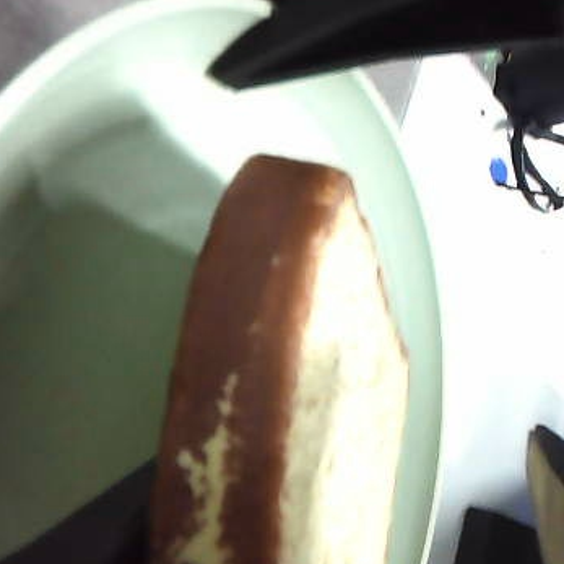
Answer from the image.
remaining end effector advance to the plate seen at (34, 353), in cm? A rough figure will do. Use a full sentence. The remaining forward travel before the fingers are even with the plate seen at (34, 353) is 2 centimetres.
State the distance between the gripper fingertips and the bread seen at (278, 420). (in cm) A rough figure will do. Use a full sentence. The separation between the fingertips and the bread seen at (278, 420) measures 5 centimetres.
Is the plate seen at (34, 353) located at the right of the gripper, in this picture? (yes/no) No.
